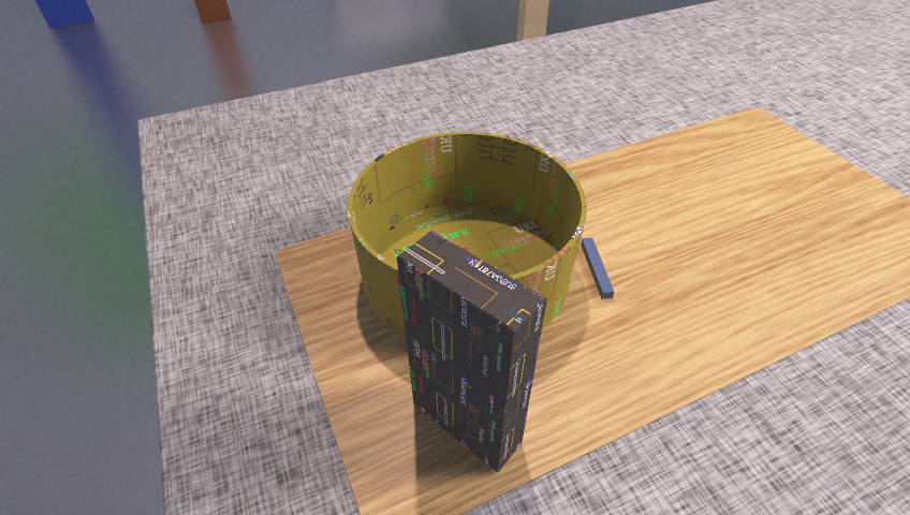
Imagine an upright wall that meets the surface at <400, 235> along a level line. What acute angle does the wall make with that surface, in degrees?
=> 90 deg
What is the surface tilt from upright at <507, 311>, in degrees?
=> 90 deg
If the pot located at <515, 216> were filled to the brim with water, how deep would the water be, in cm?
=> 7.3 cm
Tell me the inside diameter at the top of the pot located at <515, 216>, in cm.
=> 16.6 cm
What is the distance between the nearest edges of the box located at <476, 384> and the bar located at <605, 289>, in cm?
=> 13.7 cm
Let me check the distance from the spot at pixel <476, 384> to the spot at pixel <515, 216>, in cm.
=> 24.0 cm
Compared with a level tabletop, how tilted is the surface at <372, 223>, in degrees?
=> 89 deg
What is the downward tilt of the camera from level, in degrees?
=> 45 deg
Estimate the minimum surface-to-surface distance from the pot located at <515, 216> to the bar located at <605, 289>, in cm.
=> 1.6 cm
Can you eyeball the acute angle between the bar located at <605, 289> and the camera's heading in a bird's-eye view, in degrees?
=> 6 deg
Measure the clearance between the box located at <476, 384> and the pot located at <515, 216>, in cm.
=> 2.3 cm
